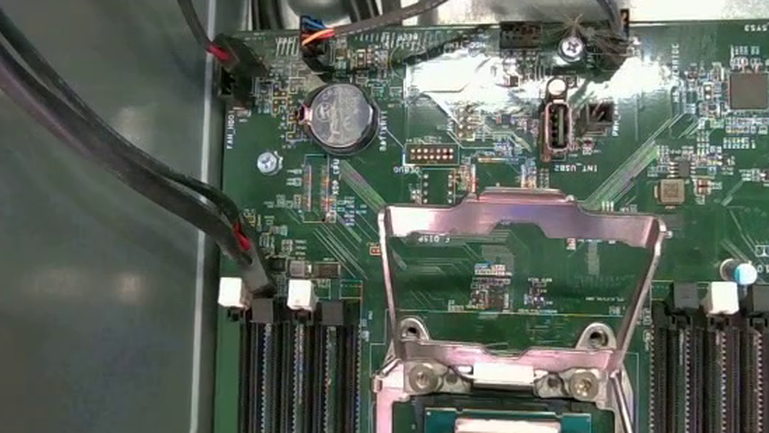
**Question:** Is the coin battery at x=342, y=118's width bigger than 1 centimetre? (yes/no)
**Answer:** yes

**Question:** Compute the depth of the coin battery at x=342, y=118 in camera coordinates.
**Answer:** That's 6.4 inches.

